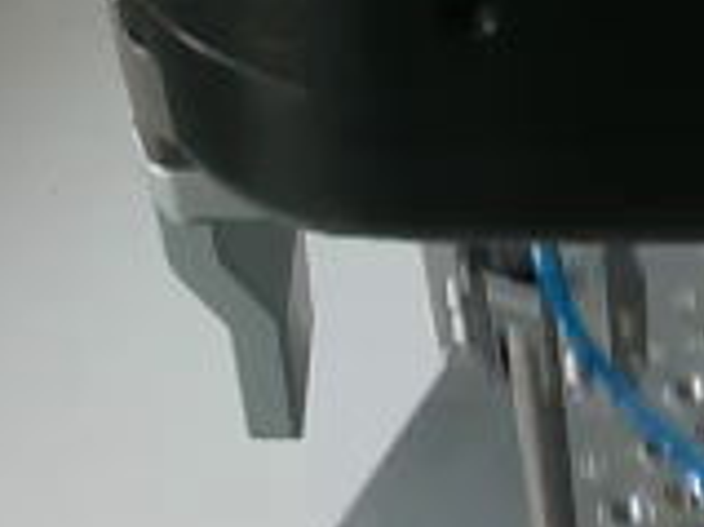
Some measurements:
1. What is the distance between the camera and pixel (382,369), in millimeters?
Its depth is about 1245 mm.
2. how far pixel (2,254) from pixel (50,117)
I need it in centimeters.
It's about 24.5 cm.
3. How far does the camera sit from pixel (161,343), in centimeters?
That's 134.7 cm.
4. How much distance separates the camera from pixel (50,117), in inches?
Approximately 66.1 in.
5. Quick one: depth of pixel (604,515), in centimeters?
About 30.4 cm.
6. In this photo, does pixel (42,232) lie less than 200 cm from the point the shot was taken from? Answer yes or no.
Yes.
